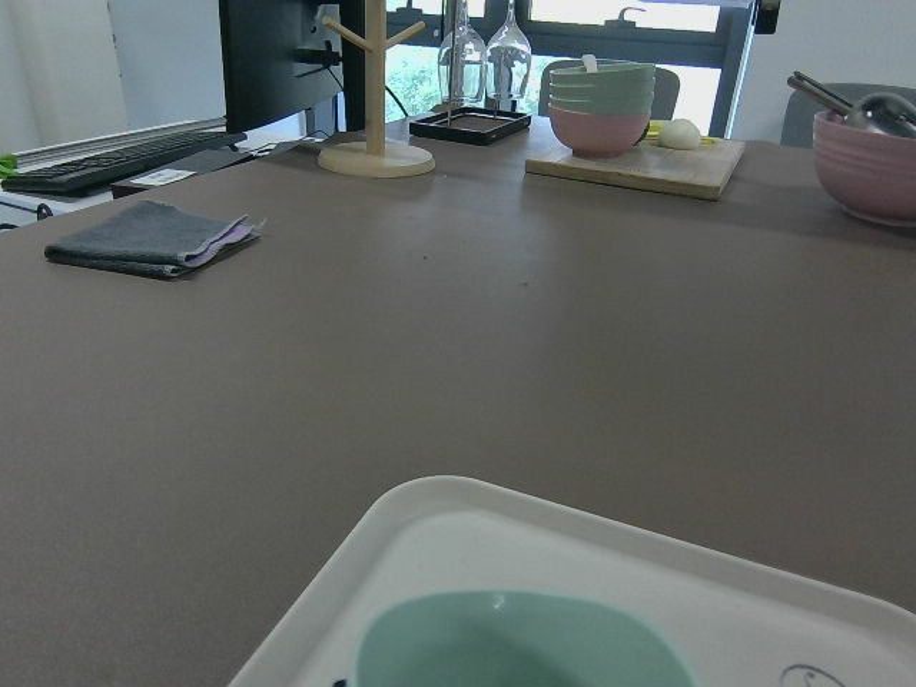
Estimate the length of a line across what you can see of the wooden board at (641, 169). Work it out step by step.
Physical size ≈ 26.2 cm
Edge pixels: (525, 169), (733, 169)
Size in pixels = 733 - 525 = 208 px
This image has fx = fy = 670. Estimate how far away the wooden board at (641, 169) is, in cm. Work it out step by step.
Depth = focal length × physical size / size in pixels = 670 × 26.2 / 208 = 84.4 cm
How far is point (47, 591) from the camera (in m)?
0.24
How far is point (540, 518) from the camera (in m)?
0.27
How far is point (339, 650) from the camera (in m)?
0.22
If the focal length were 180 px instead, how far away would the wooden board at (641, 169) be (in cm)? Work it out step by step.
Depth = focal length × physical size / size in pixels = 180 × 26.2 / 208 = 22.7 cm
